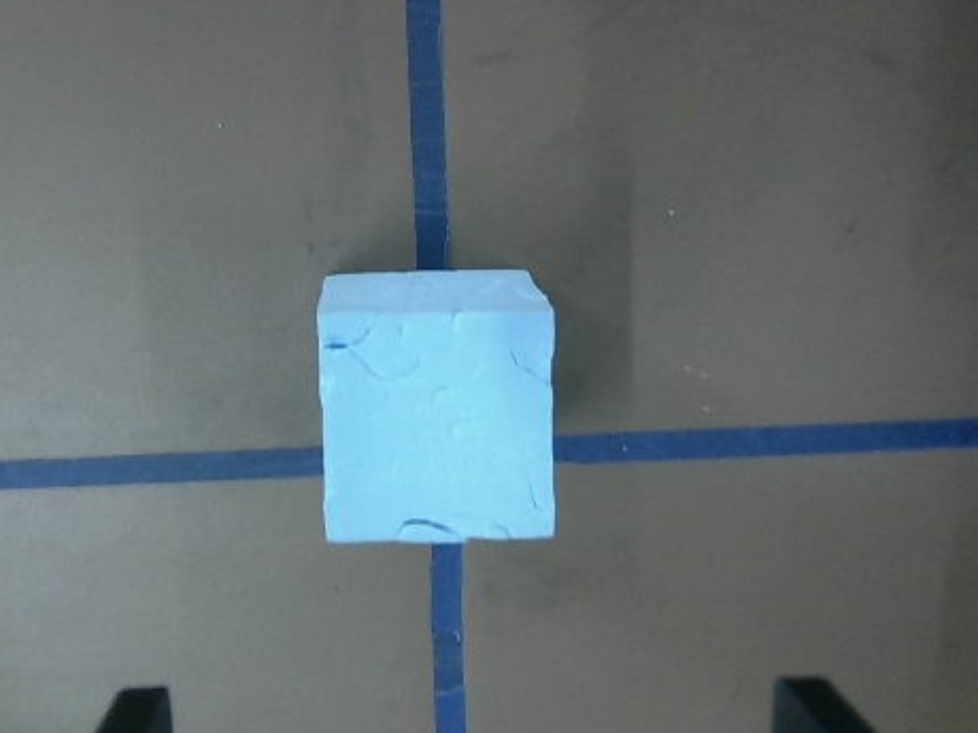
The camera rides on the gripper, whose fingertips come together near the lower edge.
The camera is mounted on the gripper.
Operator: For alignment with the pale blue foam cube at 434,358, how should the TCP move across and up or down in its own frame?
Robot: 0.2 cm left / 4.6 cm up
Operator: Depth reading at the pale blue foam cube at 434,358?
Robot: About 24.2 cm
